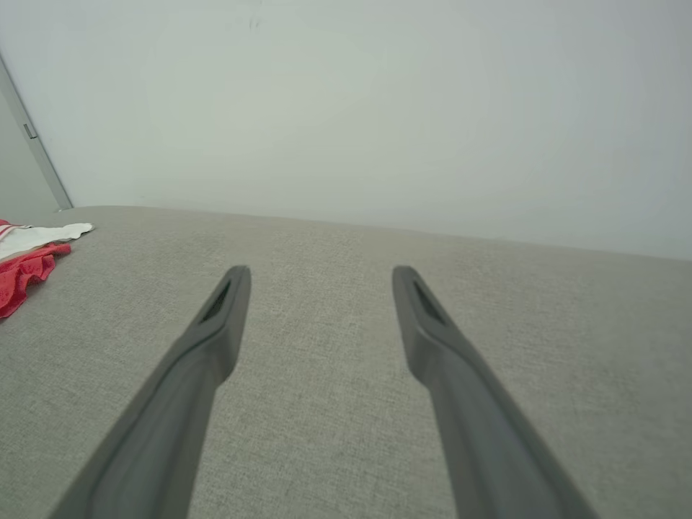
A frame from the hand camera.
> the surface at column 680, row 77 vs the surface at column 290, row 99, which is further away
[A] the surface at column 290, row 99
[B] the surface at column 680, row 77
A
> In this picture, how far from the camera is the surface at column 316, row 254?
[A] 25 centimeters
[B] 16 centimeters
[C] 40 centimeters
C
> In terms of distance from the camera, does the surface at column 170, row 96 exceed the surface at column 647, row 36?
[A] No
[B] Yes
B
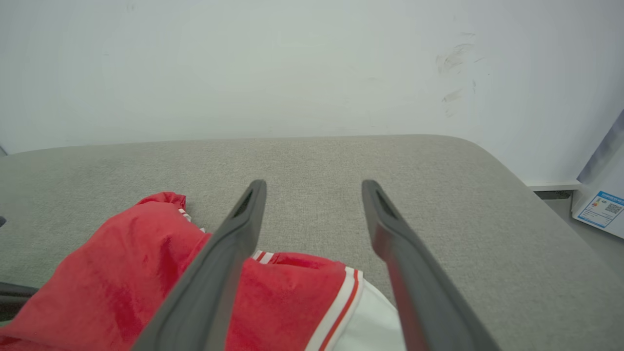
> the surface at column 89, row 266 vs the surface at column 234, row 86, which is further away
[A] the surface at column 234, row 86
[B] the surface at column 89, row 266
A
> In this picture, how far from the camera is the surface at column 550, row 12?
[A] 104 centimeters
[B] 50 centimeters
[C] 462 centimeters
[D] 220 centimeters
B
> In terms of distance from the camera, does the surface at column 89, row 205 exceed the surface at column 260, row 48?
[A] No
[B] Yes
A
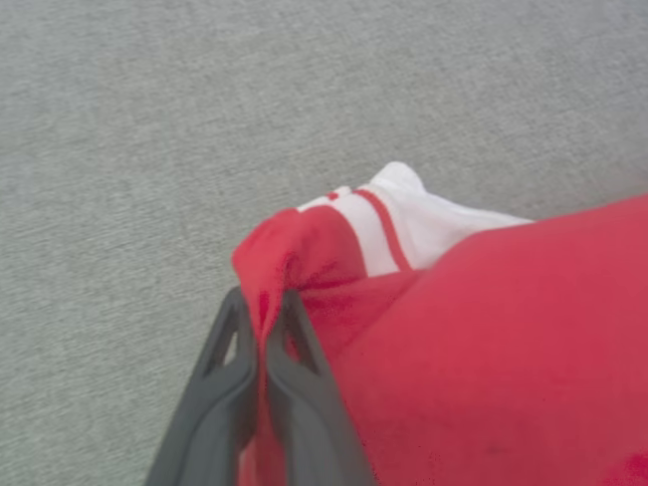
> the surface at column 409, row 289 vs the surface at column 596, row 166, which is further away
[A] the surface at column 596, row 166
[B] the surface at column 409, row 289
A
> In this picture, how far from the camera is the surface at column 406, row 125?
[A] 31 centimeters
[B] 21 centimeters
B
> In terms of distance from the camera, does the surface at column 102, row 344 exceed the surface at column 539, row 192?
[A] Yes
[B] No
B
